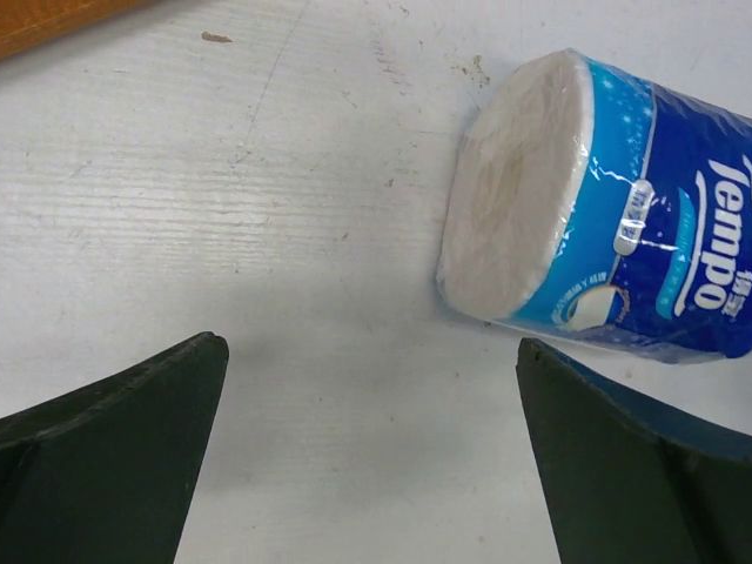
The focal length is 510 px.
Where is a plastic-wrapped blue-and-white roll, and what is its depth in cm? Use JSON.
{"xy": [632, 222], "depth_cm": 16.3}
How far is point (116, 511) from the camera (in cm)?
9.2
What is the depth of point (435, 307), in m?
0.26
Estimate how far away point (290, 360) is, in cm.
23.7
